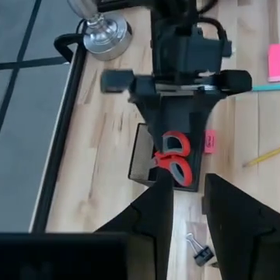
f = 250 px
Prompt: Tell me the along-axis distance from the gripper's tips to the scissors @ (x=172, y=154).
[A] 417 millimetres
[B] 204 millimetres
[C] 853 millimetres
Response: [B] 204 millimetres

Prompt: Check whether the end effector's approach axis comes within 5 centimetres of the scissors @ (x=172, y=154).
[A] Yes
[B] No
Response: [B] No

